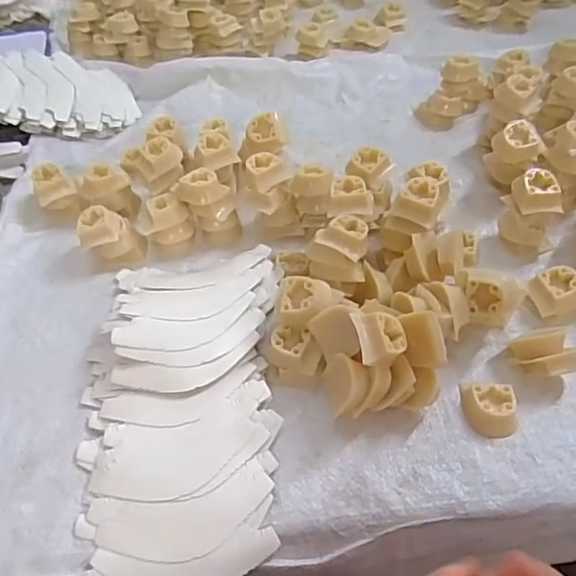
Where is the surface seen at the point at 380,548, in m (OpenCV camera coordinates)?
(0.066, 0.185, 0.400)

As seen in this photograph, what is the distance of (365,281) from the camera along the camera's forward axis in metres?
0.477

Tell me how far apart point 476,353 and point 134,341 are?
0.277 m

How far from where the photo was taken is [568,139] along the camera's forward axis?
0.536m

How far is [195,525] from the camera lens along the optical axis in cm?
37.4

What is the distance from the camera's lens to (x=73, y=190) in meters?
0.573

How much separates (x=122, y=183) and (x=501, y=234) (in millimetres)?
377

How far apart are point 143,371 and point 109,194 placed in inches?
8.69

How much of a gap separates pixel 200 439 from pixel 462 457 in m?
0.189

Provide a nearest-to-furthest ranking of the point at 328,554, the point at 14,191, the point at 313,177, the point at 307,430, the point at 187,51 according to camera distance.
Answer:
1. the point at 328,554
2. the point at 307,430
3. the point at 313,177
4. the point at 14,191
5. the point at 187,51

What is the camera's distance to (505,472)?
15.62 inches

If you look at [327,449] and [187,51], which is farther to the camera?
[187,51]

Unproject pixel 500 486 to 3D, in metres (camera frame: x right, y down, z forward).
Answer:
(0.148, 0.138, 0.390)

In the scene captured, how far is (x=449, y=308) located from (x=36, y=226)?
417 millimetres

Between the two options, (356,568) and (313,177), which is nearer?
(356,568)

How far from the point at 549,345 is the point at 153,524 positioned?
12.61 inches

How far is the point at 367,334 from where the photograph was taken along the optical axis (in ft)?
1.276

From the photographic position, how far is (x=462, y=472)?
0.398 meters

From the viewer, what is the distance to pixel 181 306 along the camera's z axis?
18.27 inches

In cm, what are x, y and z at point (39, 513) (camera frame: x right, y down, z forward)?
(-16.9, 15.4, 38.3)

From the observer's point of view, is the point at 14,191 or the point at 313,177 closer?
the point at 313,177

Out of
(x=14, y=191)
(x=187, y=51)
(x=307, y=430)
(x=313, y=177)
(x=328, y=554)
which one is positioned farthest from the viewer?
(x=187, y=51)

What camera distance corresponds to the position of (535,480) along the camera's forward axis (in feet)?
1.285
